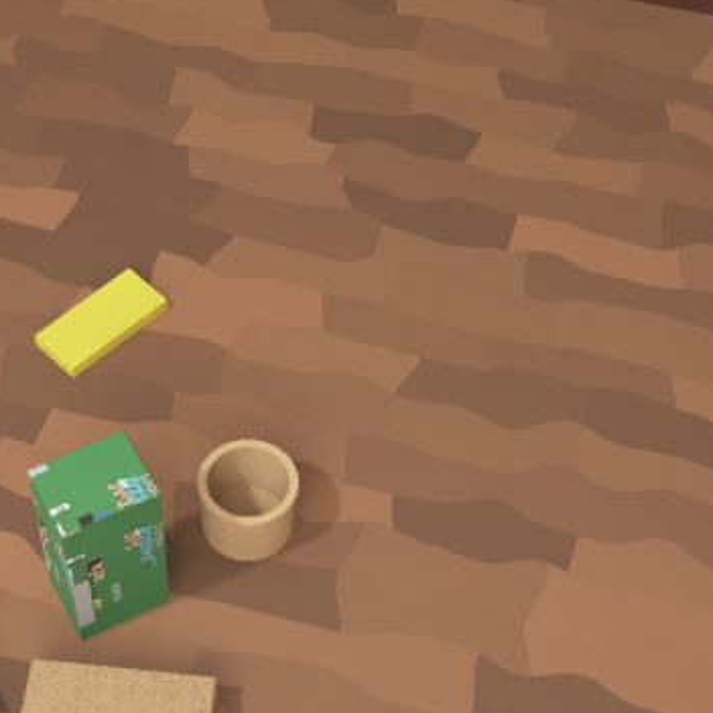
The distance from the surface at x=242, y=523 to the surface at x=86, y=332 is 6.3 inches.
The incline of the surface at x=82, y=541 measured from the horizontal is 90 deg.
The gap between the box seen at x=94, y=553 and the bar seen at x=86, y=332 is 4.2 inches.
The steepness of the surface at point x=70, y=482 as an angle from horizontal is 0 deg.
